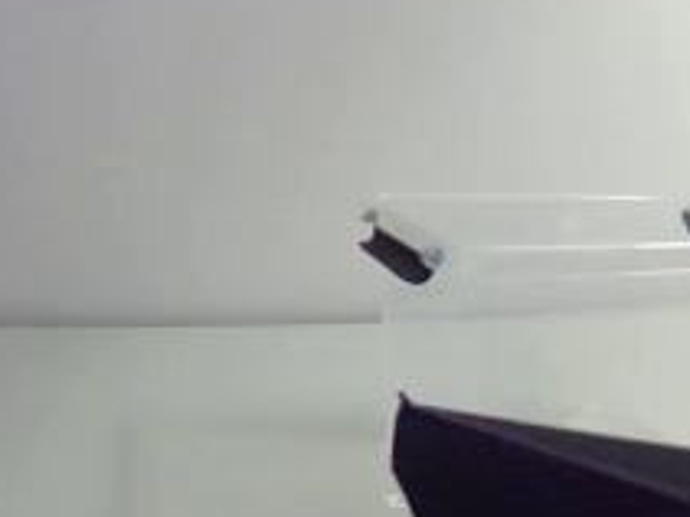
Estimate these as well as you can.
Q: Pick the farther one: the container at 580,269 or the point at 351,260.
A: The point at 351,260 is further away.
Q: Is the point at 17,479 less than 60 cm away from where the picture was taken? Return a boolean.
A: True
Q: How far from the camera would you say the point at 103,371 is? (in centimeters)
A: About 64.0 cm.
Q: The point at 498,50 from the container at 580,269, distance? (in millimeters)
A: They're about 507 mm apart.
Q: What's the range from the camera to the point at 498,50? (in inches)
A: 32.0 in.
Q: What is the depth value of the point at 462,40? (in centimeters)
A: 79.9 cm or so.
